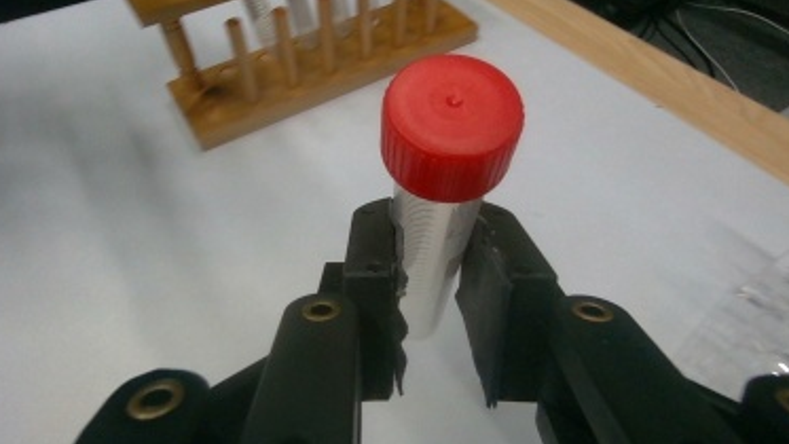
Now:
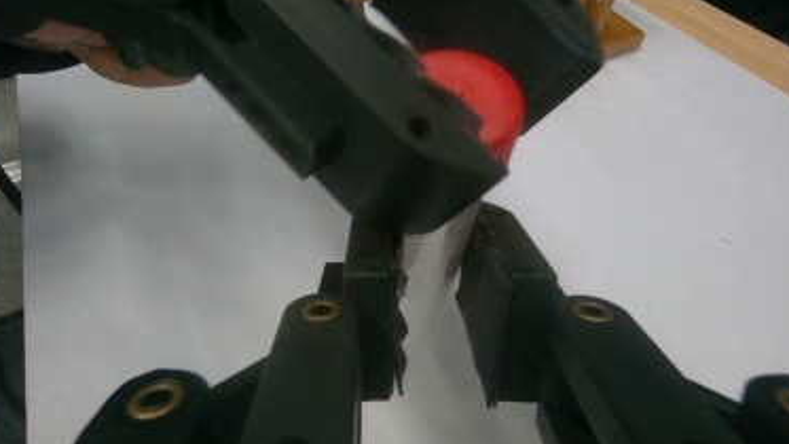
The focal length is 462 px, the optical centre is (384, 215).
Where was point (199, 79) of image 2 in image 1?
[38, 109]
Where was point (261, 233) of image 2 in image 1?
[92, 261]
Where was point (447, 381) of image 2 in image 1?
hidden
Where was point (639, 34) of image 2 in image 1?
[473, 27]
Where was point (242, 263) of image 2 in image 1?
[70, 294]
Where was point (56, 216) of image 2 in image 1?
out of view
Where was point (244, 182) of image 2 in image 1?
[78, 212]
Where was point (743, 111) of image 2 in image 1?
[564, 92]
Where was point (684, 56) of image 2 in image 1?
[517, 43]
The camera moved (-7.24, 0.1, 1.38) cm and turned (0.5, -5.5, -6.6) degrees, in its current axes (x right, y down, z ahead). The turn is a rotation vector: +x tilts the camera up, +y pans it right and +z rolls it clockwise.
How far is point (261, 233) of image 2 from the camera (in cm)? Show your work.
Same point in image 1: (92, 261)
Lens distortion: small
Corrected for the turn = (92, 261) rotated by (-0.5, 5.5, 6.6) degrees = (147, 233)
Shift in x = 147 - 261 = -114 px
Pixels from centre = 147 - 384 = -237 px
Depth = (focal length × move right - pixels from centre × move ahead) / shift = (462 × (-7.24) - (-237) × 1.38) / (-114) = (-3344.88 - (-327.06)) / (-114) = -3017.82 / (-114) = 26.5 cm
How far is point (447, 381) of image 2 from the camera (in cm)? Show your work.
Same point in image 1: hidden, so can't triangulate
Estimated depth ≈ 21.0 cm
